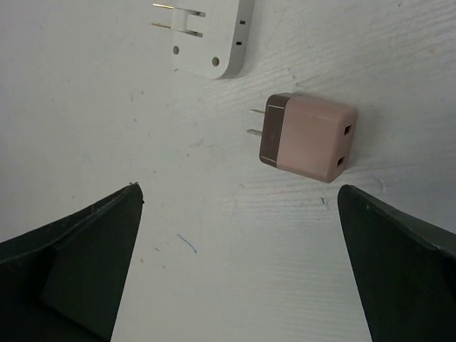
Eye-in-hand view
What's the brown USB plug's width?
4.8 cm

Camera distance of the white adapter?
20.9 cm

